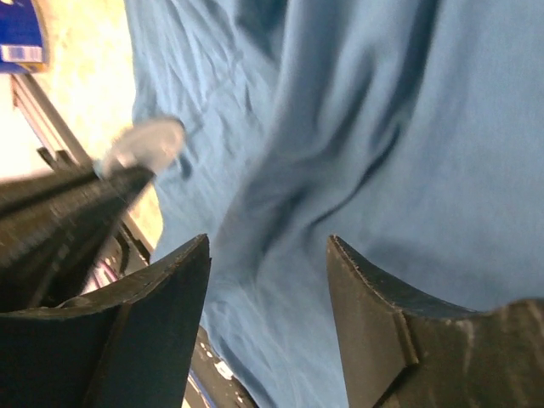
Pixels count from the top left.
how much farther is pixel 457,59 compared to pixel 403,388
(Unit: mm)
Answer: 61 millimetres
Compare the depth of pixel 439,66 and pixel 56,305. Which is farther?
Answer: Pixel 56,305
What distance separates pixel 416,283 from the camera (mm)?
Answer: 161 millimetres
What's the camera depth reading for pixel 246,214 (mm)?
Answer: 230 millimetres
Estimate, in the real 3D scene, the distance from pixel 246,214 to pixel 56,305. (Unit: mm)
Answer: 118 millimetres
Does pixel 148,340 sit beyond the 35 millimetres mark from the camera?
Answer: Yes
